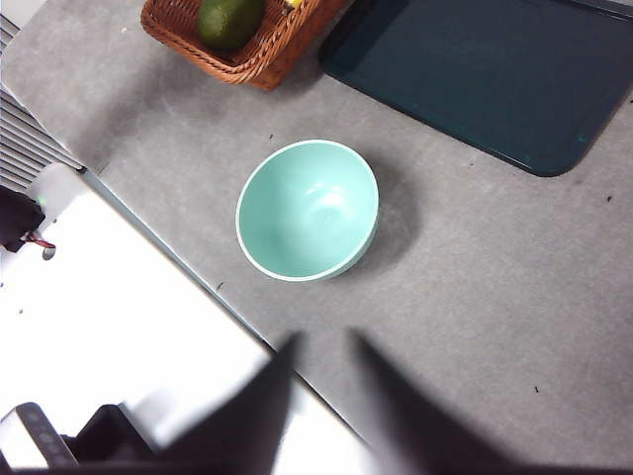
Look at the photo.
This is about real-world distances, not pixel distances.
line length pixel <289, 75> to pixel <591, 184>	0.30 m
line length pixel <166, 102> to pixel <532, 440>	0.49 m
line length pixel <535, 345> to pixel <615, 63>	0.23 m
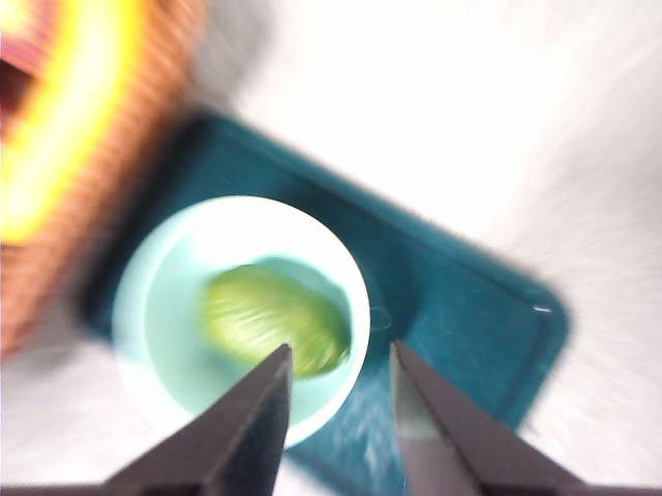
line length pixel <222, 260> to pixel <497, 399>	0.16 m
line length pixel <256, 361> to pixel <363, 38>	0.20 m
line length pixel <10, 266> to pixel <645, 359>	0.33 m
